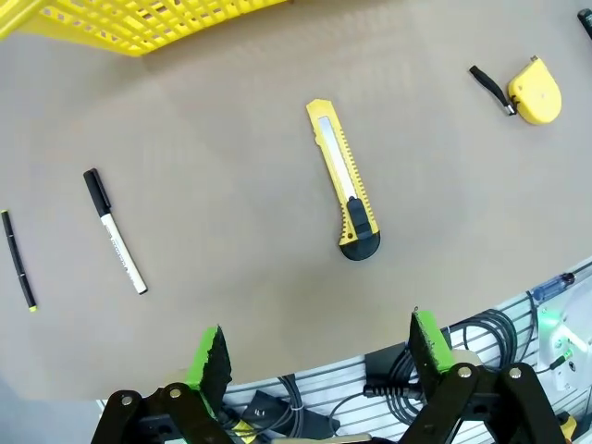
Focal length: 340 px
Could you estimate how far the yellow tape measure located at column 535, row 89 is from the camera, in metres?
~0.249 m
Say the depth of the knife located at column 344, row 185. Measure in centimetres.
~28.8 cm
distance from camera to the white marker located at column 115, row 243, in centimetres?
~30.8 cm
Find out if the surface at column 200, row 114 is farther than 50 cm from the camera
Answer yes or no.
No
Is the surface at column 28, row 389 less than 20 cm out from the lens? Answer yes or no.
No
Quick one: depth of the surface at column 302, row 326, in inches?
~12.4 in
